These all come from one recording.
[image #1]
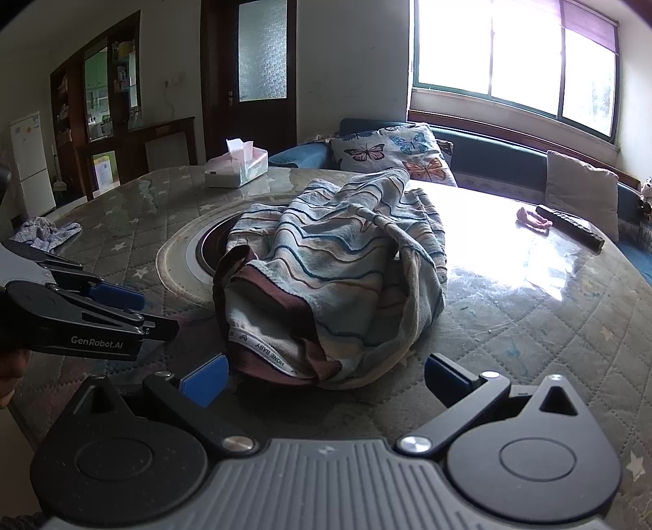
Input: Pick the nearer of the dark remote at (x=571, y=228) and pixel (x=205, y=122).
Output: The closer one is the dark remote at (x=571, y=228).
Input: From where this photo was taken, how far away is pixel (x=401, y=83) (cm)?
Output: Pixel (x=401, y=83) sits about 166.5 cm away.
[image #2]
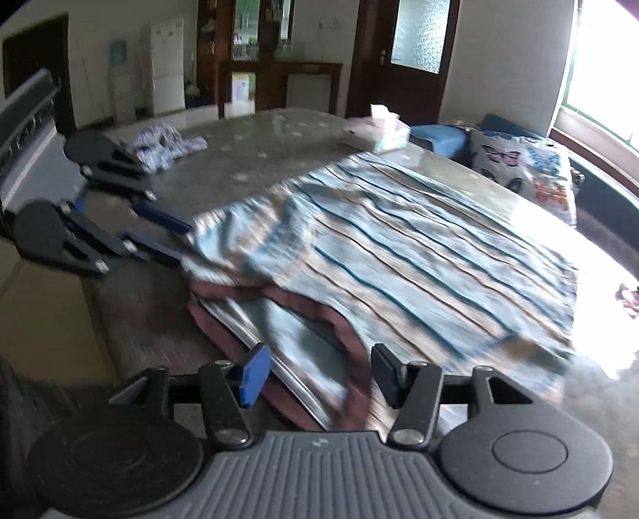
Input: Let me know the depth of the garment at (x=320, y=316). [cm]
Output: Approximately 23.0 cm.
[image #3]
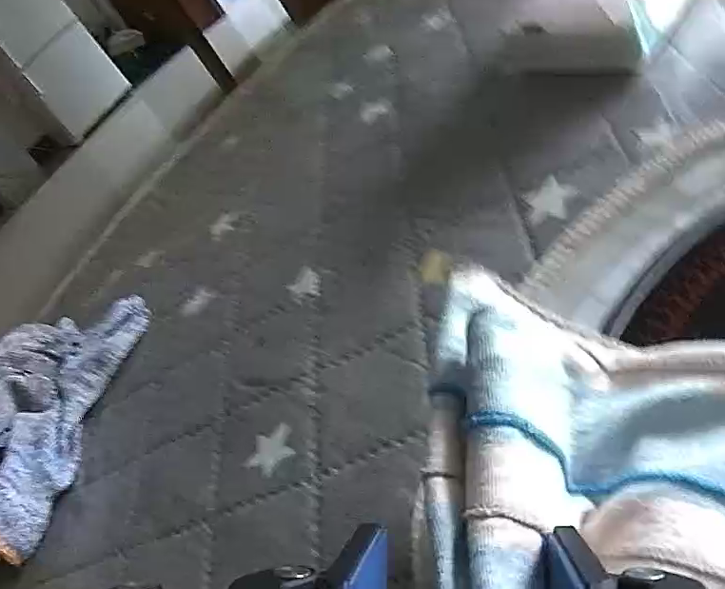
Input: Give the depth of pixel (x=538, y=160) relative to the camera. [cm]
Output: Somewhere near 33.7 cm.
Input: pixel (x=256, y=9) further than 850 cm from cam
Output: no
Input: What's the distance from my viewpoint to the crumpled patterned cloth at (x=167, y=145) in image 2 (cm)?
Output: Approximately 47.6 cm.
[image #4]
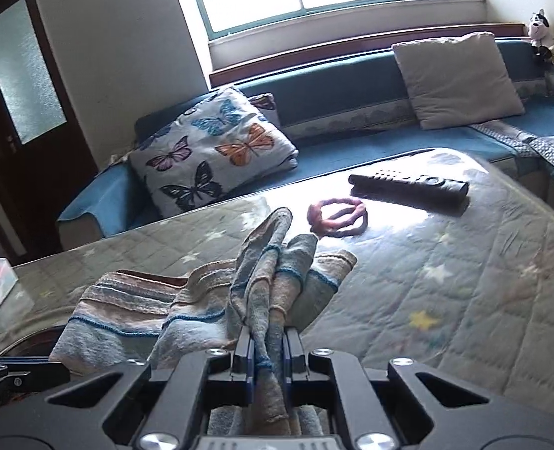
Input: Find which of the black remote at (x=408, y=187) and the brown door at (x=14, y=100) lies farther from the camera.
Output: That would be the brown door.
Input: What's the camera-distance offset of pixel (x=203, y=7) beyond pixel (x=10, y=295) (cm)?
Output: 176.7 cm more distance.
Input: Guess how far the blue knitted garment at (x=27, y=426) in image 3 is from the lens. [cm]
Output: The blue knitted garment at (x=27, y=426) in image 3 sits about 37.7 cm away.
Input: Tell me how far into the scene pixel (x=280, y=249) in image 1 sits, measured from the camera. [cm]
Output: I'd estimate 25.8 cm.
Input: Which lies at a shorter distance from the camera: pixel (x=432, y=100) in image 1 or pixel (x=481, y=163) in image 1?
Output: Closer: pixel (x=481, y=163) in image 1
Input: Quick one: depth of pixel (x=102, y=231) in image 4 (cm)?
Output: Roughly 127.1 cm from the viewpoint.
